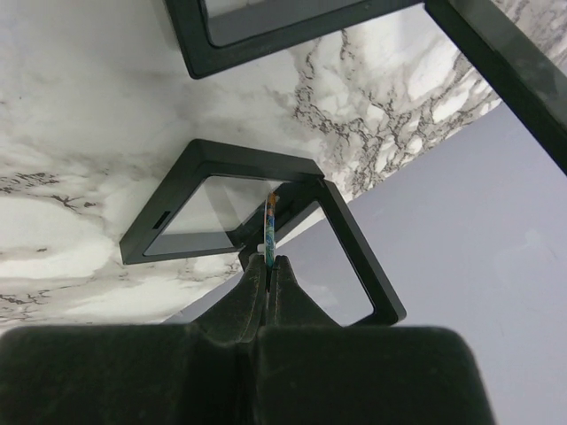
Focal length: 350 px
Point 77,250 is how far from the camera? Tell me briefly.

It's 0.141 meters away.

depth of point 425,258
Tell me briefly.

0.268 meters from the camera.

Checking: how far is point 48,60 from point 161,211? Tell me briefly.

Estimated: 0.064 meters.

